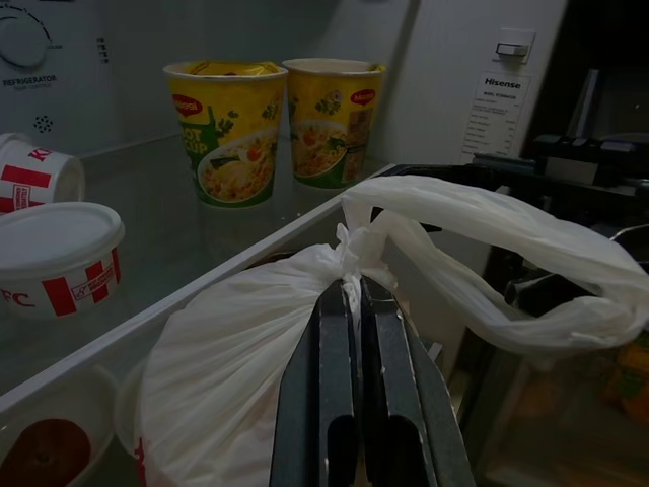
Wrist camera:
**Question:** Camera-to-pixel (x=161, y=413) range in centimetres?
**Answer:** ~11.2 centimetres.

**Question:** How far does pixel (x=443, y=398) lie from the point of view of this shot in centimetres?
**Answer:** ~7.1 centimetres.

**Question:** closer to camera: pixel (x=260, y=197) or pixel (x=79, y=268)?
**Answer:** Pixel (x=79, y=268).

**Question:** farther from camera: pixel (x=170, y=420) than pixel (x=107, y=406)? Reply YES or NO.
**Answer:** NO.

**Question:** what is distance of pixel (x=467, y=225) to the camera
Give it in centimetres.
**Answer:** ~10.2 centimetres.

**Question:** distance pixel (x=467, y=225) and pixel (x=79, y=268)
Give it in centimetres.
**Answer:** ~20.5 centimetres.

